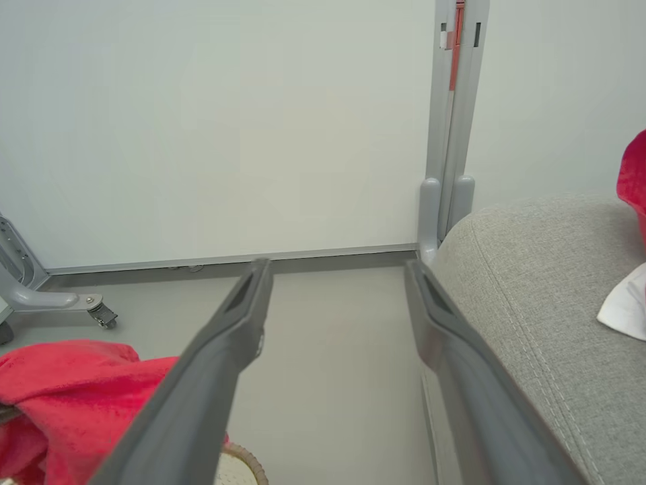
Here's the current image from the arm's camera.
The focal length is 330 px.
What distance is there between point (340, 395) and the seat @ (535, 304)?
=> 392 millimetres.
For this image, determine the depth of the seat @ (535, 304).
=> 243 millimetres.
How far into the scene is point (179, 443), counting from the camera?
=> 55 millimetres.
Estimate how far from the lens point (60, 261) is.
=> 798 millimetres.
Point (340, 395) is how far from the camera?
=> 548 millimetres.
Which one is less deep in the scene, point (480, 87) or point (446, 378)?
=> Point (446, 378).
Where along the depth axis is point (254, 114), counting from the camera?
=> 595 millimetres.
